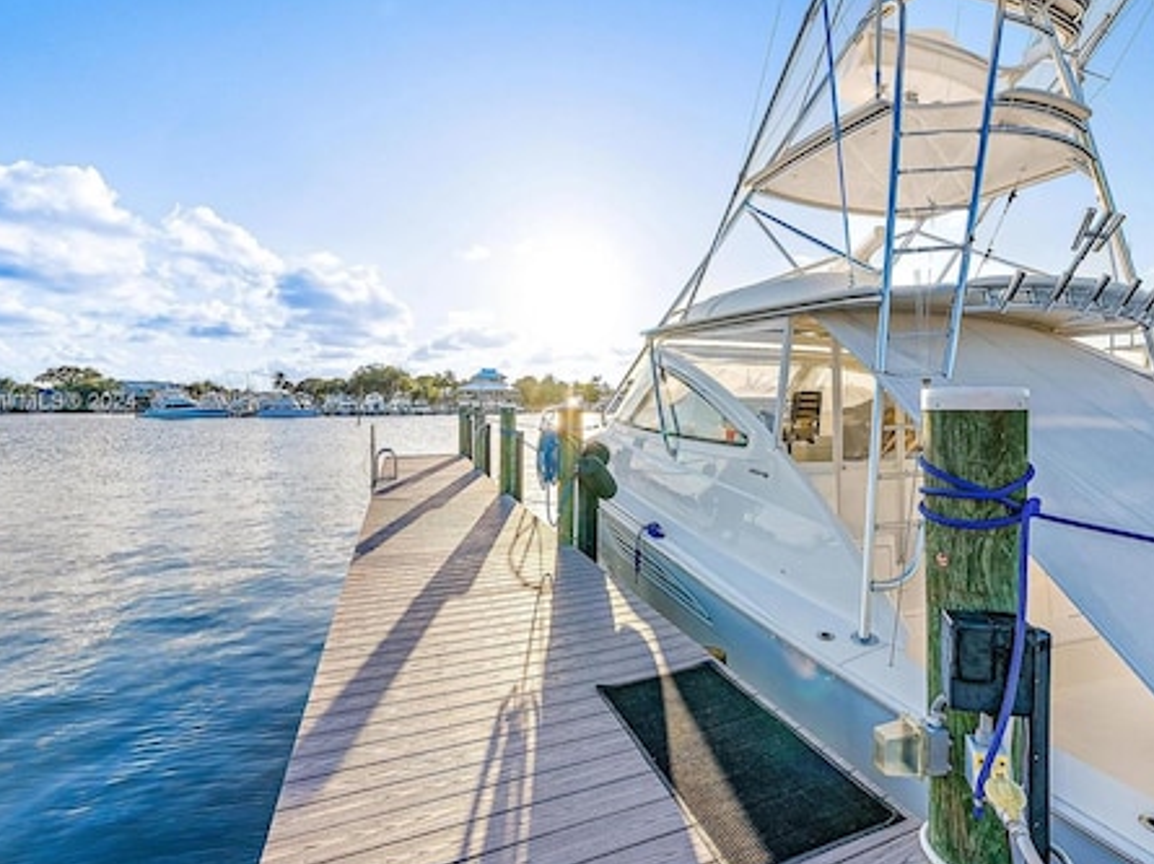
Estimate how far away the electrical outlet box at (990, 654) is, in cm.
171.7
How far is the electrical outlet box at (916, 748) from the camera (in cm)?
182.3
